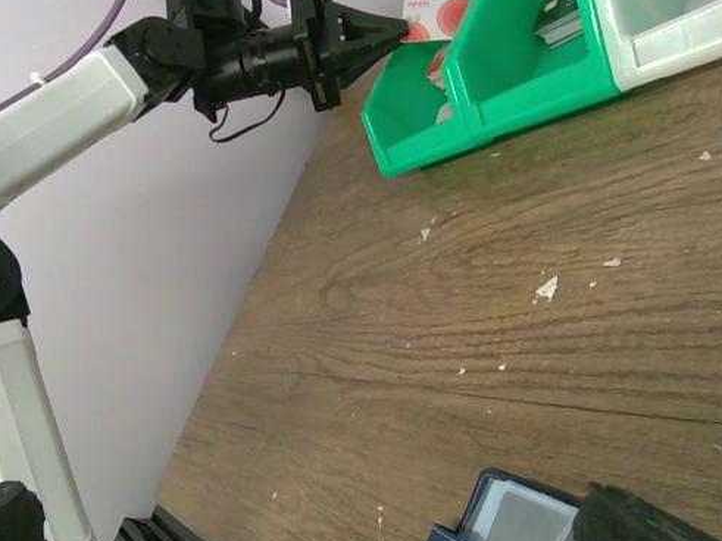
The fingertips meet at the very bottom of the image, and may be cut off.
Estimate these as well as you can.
How far is the white bin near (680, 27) beyond where the jaws currently end, along the gripper axis? (in cm) Return JSON.
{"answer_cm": 29.2}

How far do the fingertips need to slide left or right to match up with the white bin? (in cm) Return JSON. Use signs: + is right.
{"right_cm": 21.0}

As viewed from the wrist camera, by how much is the white bin above or below the gripper's line? (in cm) Return JSON. Count down as positive.
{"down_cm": -8.2}

